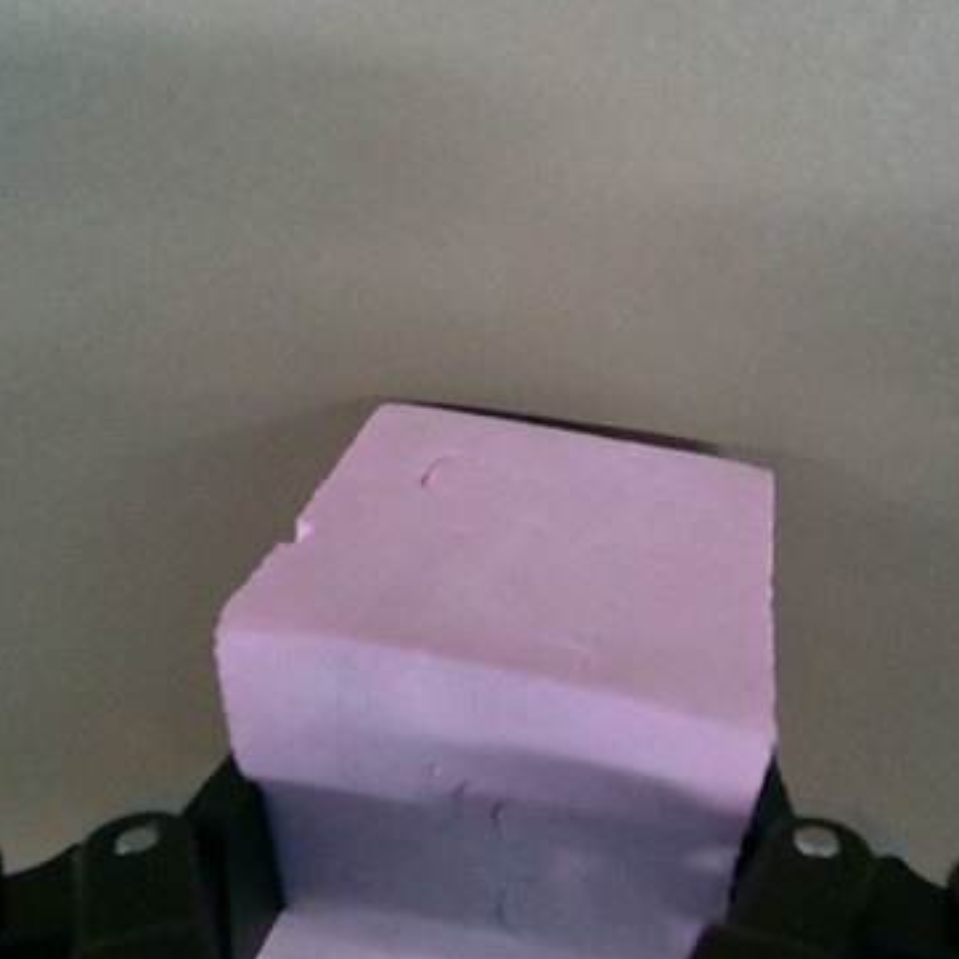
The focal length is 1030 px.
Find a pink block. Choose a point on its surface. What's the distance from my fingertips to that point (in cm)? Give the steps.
Where the fingertips would meet: at (513, 773), depth ~ 16.4 cm
Pink block: at (496, 671), depth ~ 10.9 cm
Ahead = object depth - fingertip depth = 10.9 - 16.4 = -5.5 cm
Right of the fingertips ~ 0.2 cm
Down from the fingertips ~ -3.2 cm
Straight-line distance = sqrt(ahead**2 + right**2 + down**2) = sqrt((-5.5)**2 + 0.2**2 + (-3.2)**2) = 6.4 cm
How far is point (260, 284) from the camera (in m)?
0.164
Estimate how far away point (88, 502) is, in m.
0.175
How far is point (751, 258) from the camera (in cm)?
16.3
